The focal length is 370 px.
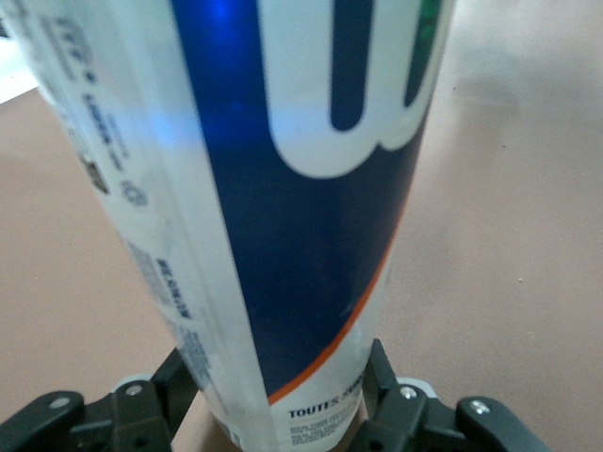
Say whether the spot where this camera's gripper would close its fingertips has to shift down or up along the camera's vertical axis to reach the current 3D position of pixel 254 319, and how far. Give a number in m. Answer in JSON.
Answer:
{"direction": "up", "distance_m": 0.043}

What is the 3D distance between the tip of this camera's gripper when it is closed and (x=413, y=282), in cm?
11.1

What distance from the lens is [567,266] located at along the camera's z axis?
0.24 m

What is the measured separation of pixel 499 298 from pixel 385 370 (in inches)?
5.22

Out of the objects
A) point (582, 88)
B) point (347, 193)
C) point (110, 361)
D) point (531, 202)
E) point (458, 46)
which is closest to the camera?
point (347, 193)

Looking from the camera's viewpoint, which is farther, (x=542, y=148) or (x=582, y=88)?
(x=582, y=88)

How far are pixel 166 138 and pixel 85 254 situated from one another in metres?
0.25

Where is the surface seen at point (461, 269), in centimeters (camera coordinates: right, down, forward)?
(10.4, 2.6, 24.1)

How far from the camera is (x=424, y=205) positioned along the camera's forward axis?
287mm

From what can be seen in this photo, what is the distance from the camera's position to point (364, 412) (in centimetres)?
18.0

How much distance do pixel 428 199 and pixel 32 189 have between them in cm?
33.4

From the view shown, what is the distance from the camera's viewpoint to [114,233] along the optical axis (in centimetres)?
27.2

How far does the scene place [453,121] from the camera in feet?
1.24

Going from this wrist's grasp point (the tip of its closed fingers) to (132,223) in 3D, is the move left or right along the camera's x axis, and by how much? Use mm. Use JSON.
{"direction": "left", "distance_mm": 20}

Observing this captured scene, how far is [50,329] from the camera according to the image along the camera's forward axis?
0.707ft

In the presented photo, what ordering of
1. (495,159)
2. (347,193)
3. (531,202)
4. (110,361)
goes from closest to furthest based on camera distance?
(347,193), (110,361), (531,202), (495,159)

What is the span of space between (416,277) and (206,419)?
0.488 ft

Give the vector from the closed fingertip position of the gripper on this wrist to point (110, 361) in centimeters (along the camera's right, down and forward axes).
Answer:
(-9.7, 1.1, 3.7)

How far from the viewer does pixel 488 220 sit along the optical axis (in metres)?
0.27

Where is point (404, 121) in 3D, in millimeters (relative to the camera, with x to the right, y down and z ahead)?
(17, -18, 61)

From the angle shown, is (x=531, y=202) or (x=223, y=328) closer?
(x=223, y=328)

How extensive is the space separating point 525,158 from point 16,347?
16.00 inches

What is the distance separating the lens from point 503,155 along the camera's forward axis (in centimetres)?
33.2

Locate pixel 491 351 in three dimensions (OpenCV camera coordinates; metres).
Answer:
(0.103, 0.067, 0.200)

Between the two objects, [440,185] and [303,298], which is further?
[440,185]

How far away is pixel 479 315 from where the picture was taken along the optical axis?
0.22 m

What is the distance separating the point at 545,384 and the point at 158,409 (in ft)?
0.62
